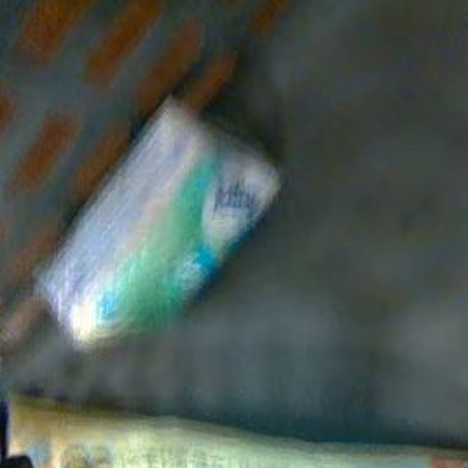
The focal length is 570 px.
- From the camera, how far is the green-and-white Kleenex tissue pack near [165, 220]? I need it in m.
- Depth: 0.168 metres.
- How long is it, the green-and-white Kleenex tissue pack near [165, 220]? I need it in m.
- Maybe 0.079 metres.
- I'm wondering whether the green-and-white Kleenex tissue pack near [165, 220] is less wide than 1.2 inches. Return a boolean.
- False
